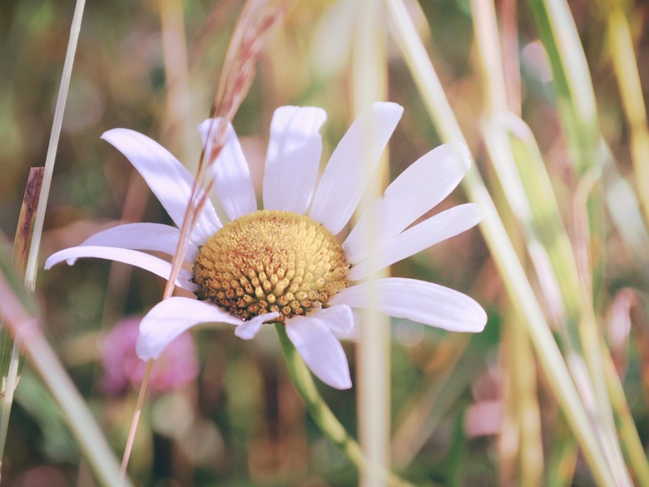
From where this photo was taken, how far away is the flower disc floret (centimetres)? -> 6.9 cm
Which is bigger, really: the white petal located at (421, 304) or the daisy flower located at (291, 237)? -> the daisy flower
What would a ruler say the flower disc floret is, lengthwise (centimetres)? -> 1.7 cm
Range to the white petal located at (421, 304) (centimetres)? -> 6.2 cm
